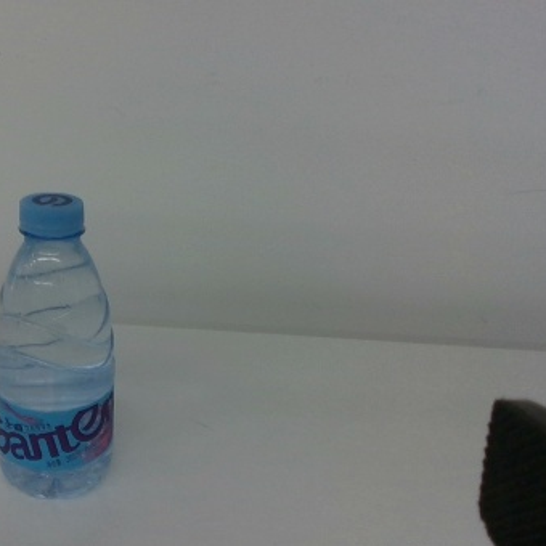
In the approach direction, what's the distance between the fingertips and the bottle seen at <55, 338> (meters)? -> 0.231 m
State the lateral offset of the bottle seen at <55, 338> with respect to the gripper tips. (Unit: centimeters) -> 6.7 cm left
